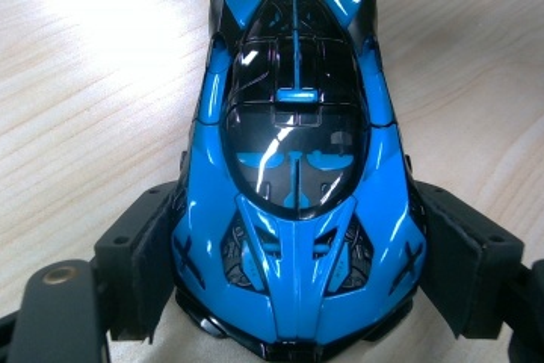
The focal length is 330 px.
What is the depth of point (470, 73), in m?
0.146
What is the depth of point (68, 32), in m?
0.163
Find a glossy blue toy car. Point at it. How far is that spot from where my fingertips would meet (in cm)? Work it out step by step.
Where the fingertips would meet: at (288, 203), depth ≈ 11.4 cm
Glossy blue toy car: at (298, 247), depth ≈ 7.5 cm
Forward = object depth − fingertip depth = 7.5 − 11.4 = -3.9 cm
Right of the fingertips ≈ -0.1 cm
Down from the fingertips ≈ 0.7 cm
Distance = √(forward² + right² + down²) = √((-3.9)² + (-0.1)² + 0.7²) = 4.0 cm
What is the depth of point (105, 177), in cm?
12.1
